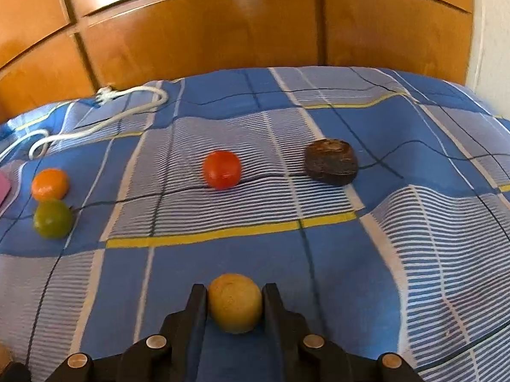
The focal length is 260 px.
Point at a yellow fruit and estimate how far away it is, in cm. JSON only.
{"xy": [235, 302], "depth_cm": 10.7}
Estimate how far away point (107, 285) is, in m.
0.143
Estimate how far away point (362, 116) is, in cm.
23.3
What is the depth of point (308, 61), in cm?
37.2
